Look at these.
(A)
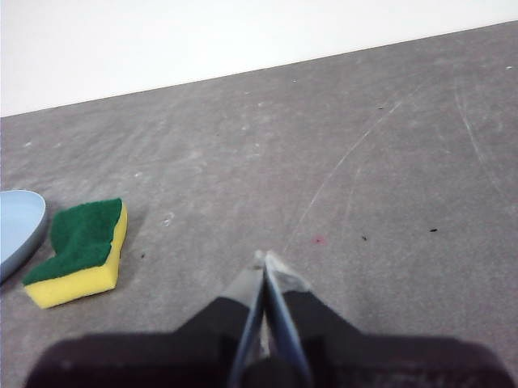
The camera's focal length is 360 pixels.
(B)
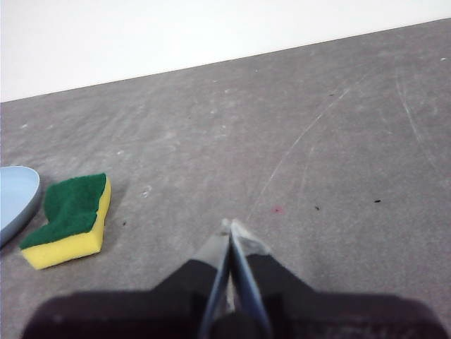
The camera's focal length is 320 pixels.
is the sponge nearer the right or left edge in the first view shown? left
